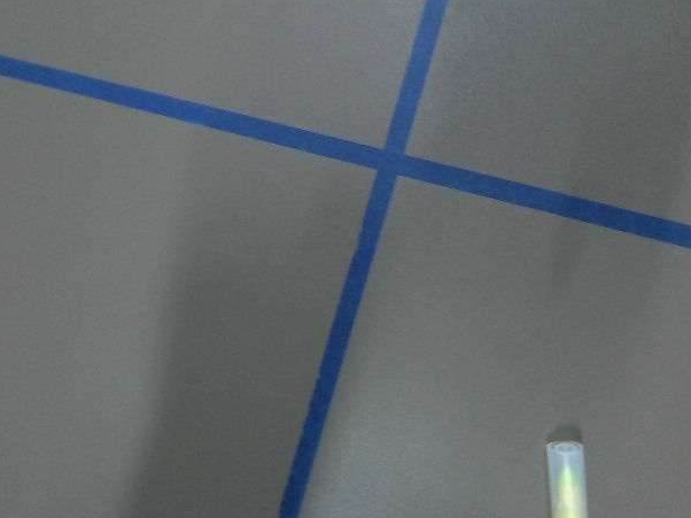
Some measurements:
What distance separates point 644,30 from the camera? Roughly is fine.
Looks like 9 inches.
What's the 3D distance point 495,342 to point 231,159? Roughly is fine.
Looks like 6 inches.
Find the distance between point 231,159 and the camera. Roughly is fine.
10 inches, roughly.
